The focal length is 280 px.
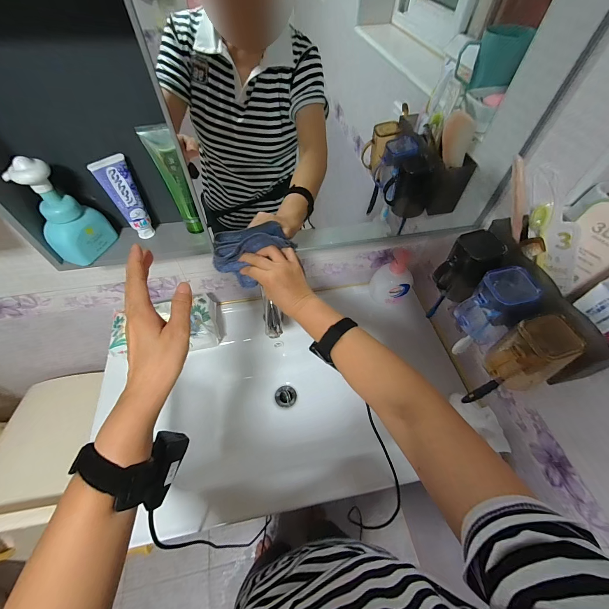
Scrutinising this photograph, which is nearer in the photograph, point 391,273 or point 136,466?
point 136,466

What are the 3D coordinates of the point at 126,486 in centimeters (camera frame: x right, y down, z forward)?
(-15.4, 15.8, 24.3)

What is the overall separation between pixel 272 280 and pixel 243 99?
21.93 inches

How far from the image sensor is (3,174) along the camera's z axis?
354 millimetres

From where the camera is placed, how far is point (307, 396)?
0.751 metres

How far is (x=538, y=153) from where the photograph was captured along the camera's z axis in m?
0.417

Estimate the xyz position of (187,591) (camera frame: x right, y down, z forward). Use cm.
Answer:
(-42.1, 103.5, 101.1)

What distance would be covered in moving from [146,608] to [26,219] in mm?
1326

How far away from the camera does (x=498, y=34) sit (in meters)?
0.497

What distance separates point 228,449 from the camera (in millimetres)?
654

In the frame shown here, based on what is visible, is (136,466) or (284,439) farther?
(284,439)

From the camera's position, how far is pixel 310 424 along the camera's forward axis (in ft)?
2.281

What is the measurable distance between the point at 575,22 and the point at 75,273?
908mm

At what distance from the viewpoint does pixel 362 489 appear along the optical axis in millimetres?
532

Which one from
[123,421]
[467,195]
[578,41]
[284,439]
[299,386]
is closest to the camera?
[123,421]

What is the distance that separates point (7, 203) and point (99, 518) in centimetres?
39.6

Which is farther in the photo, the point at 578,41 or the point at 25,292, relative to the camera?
the point at 25,292

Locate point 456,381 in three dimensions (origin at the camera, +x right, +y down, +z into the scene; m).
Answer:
(0.350, 0.176, 0.645)

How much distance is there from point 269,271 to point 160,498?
30.9 cm

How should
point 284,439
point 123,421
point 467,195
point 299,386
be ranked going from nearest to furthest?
point 123,421 < point 467,195 < point 284,439 < point 299,386

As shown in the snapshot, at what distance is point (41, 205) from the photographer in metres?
0.397

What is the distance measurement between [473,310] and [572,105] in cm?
29.2

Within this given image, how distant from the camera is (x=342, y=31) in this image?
1.113m
